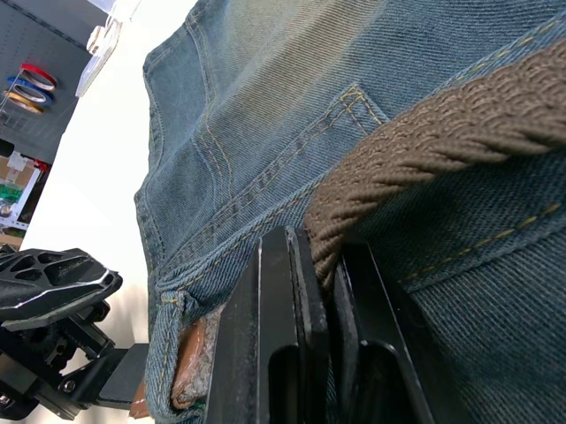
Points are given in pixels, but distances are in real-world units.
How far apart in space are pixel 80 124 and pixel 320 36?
21.47 inches

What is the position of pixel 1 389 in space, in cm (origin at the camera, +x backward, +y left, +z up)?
(-14.8, 12.3, -8.0)

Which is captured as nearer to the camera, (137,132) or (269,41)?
(269,41)

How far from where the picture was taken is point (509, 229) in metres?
0.077

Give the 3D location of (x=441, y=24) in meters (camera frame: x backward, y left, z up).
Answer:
(-0.106, -0.049, 0.057)

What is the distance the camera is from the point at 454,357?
78 mm

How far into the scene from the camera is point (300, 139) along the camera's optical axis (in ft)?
0.460

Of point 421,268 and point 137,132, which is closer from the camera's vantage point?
point 421,268

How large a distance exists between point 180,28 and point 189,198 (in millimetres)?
203

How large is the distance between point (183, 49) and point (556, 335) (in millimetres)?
314

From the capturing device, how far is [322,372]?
0.202 ft

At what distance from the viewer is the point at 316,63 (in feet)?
0.496

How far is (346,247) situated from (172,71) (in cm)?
28.0

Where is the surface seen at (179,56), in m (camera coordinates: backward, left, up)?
(-0.299, 0.090, 0.131)

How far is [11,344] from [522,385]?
19.3 cm

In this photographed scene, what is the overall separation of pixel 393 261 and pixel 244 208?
2.88 inches

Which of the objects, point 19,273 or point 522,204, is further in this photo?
point 19,273

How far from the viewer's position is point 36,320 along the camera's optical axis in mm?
148

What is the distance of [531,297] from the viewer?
0.236ft

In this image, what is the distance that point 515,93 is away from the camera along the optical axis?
63mm

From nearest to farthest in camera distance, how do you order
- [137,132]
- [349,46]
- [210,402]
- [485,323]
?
[210,402] → [485,323] → [349,46] → [137,132]

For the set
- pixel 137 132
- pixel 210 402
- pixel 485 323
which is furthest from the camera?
pixel 137 132

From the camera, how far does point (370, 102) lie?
0.120 metres
